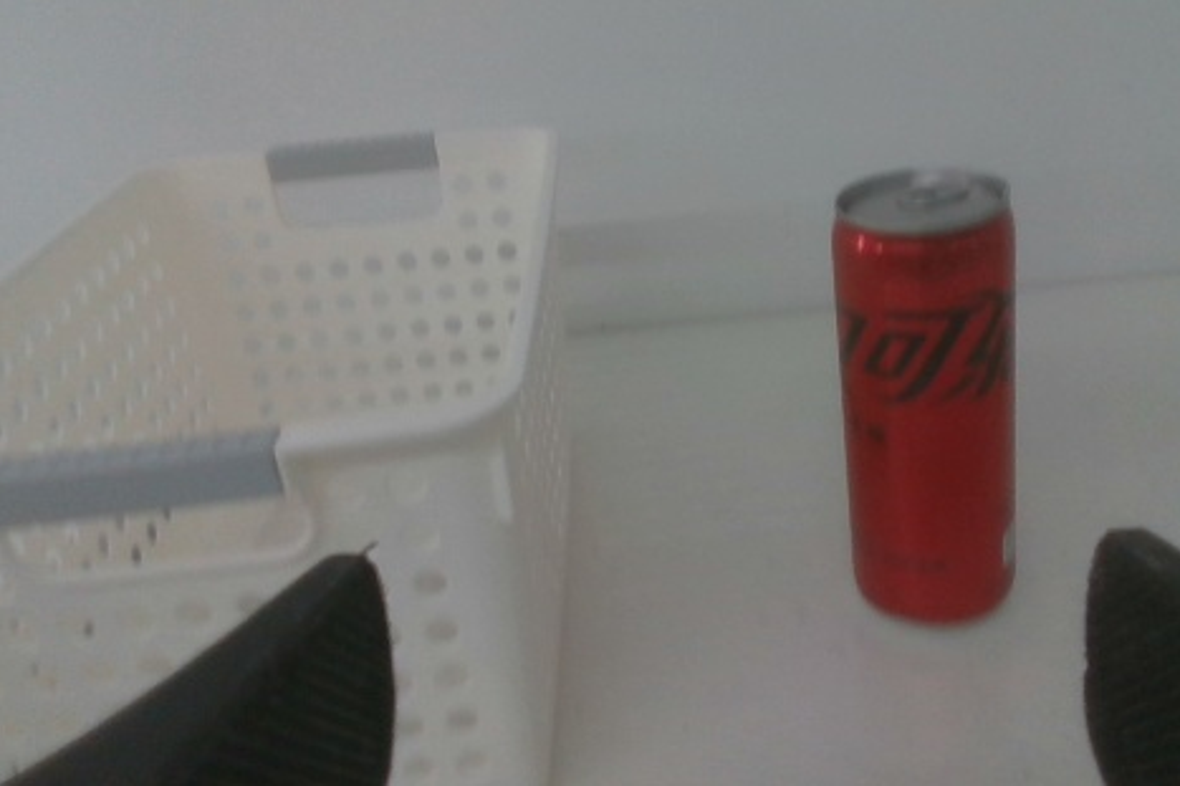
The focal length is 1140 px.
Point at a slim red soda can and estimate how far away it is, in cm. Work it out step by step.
Position in the image: (923, 218)
Endpoints: (841, 396), (1010, 394)
Apparent size = sqrt((1010 - 841)^2 + (396 - 394)^2) = 169 px
Physical size ≈ 5.1 cm
Distance from the camera = focal length * physical size / apparent size = 1140 * 5.1 / 169 = 34.4 cm
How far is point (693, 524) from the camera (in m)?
0.471
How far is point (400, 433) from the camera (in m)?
0.266
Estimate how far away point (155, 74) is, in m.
0.578
